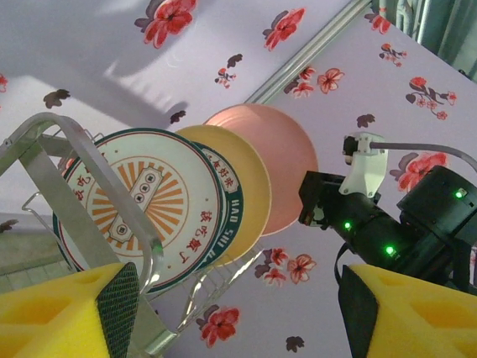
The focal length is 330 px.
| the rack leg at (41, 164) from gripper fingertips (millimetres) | 307 |
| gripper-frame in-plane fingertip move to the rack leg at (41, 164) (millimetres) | left 201 and down 96 |
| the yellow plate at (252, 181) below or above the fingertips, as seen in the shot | above |
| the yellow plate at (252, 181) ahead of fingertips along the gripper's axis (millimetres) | 303 |
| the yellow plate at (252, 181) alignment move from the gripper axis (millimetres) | right 16 and down 174 |
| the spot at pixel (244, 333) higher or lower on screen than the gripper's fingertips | lower |
